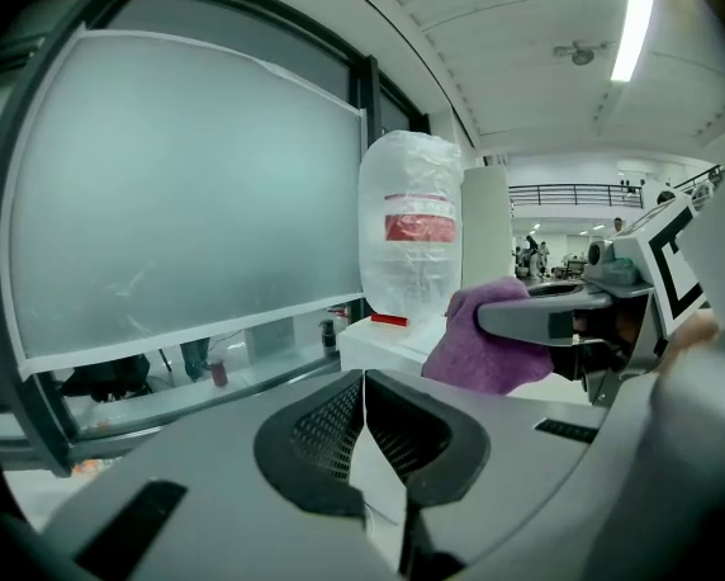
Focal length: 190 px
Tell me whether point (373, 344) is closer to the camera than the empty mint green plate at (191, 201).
I don't see any empty mint green plate in this image.

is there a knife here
No.

Do you see a bottle anywhere?
Yes.

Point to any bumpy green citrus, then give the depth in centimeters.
This photo doesn't show any bumpy green citrus.

